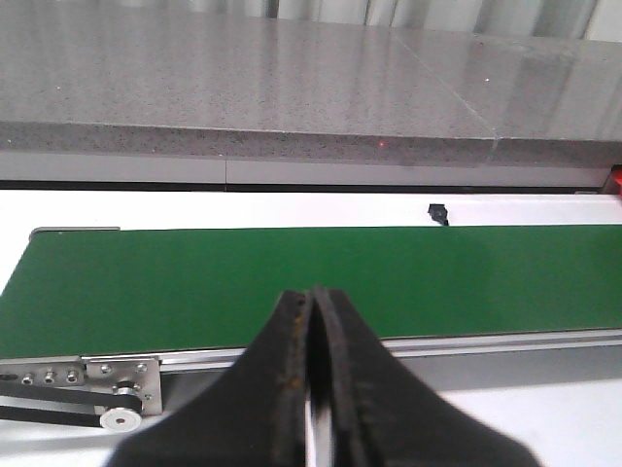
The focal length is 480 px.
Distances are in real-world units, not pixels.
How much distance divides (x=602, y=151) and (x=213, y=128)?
21.96 inches

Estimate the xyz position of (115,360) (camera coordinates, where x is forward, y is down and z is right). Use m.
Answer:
(0.345, 0.107, -0.141)

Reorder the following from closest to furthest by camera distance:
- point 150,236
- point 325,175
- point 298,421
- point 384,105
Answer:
1. point 298,421
2. point 150,236
3. point 325,175
4. point 384,105

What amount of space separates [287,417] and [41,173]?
0.665 m

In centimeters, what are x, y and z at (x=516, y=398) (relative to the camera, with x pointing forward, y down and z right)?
(42.4, 16.4, 18.1)

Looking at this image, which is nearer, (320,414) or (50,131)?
(320,414)

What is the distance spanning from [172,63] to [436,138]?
1.493 ft

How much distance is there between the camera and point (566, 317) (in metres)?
0.412

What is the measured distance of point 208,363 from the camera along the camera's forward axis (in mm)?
364

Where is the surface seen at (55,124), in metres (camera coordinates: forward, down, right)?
(0.579, -0.106, -0.308)

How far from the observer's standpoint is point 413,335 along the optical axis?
0.387m

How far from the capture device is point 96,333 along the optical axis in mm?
361

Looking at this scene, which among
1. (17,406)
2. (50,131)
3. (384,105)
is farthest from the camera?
(384,105)

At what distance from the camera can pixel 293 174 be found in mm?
671

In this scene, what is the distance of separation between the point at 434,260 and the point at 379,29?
2.759 feet

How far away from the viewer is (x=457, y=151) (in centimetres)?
67.0

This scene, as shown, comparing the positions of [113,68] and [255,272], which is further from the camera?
[113,68]

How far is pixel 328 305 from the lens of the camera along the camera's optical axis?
0.105 m

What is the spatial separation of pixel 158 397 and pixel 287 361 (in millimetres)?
335

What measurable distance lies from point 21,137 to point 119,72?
20.8 centimetres

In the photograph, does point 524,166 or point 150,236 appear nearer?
point 150,236

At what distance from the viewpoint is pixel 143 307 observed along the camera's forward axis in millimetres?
386

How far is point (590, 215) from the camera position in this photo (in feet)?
2.261
